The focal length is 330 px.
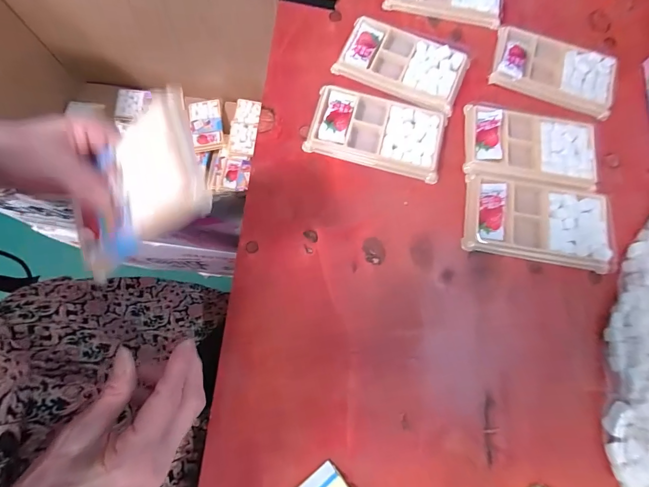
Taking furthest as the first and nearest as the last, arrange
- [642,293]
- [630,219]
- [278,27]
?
[278,27] > [630,219] > [642,293]

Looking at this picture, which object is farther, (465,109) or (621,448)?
(465,109)

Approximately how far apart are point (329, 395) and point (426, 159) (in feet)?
0.786

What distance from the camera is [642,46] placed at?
0.395 metres

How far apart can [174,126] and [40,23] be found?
2.404 ft

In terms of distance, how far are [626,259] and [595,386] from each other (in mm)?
126

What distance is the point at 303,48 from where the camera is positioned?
0.378 meters

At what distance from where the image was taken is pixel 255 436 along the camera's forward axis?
0.265m

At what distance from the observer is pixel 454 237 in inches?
12.74

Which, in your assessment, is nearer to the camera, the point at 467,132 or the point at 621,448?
the point at 621,448

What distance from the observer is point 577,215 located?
1.067 ft

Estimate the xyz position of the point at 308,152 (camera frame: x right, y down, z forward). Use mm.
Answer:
(-16, -93, 342)

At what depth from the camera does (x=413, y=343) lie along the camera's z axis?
0.294 meters

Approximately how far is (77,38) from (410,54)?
714 mm

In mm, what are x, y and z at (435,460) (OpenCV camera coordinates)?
(91, 178, 274)

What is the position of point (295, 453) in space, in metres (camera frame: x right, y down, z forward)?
(-0.023, 0.168, 0.266)

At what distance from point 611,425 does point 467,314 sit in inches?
5.50

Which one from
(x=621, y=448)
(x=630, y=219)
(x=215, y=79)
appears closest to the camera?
(x=621, y=448)

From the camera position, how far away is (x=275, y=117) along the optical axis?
0.352 m

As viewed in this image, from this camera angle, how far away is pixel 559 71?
1.228 ft

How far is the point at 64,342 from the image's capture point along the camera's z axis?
0.306 meters

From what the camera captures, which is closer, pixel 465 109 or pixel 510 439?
pixel 510 439

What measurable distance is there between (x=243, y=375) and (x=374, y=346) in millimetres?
114
